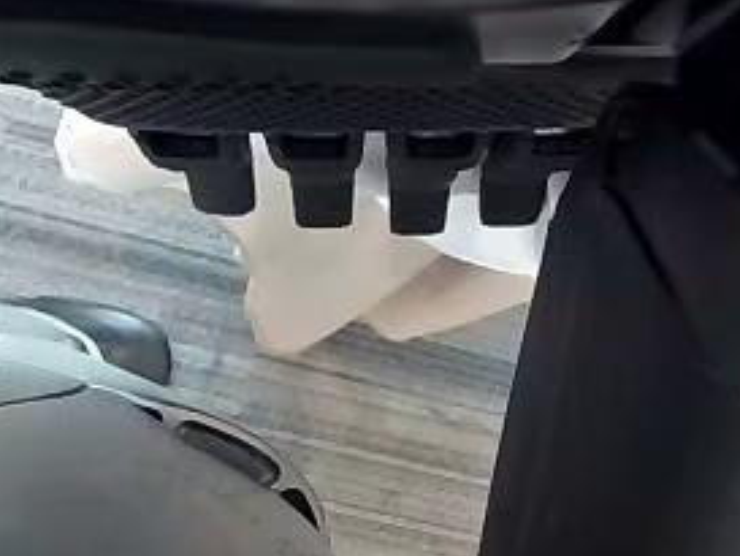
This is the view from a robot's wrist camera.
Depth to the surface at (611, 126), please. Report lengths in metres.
0.066 meters

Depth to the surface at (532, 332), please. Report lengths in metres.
0.072 meters

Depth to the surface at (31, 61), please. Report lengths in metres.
0.067 meters

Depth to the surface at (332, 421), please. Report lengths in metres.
0.618 meters

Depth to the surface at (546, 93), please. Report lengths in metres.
0.074 meters

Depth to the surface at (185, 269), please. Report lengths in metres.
0.602 meters

